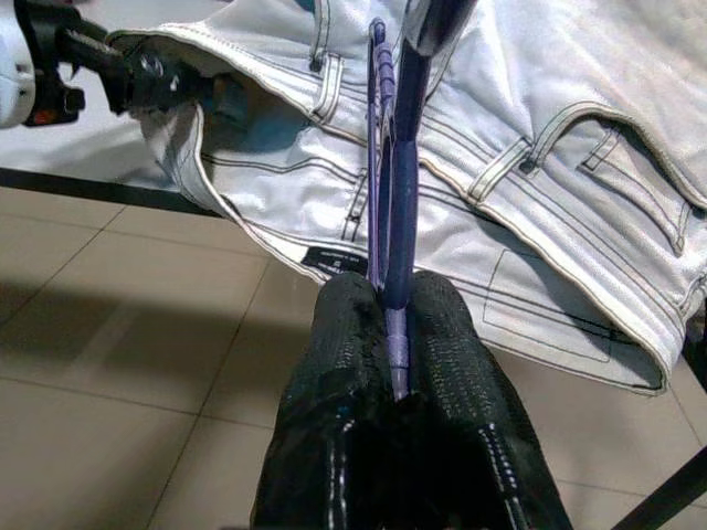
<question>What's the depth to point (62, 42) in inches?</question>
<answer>9.1</answer>
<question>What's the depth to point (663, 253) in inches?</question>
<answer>10.2</answer>
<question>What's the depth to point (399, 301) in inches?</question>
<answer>3.2</answer>
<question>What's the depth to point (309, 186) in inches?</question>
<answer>11.0</answer>
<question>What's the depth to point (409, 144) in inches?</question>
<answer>2.9</answer>
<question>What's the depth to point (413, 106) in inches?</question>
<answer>2.6</answer>
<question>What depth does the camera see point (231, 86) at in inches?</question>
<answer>11.5</answer>
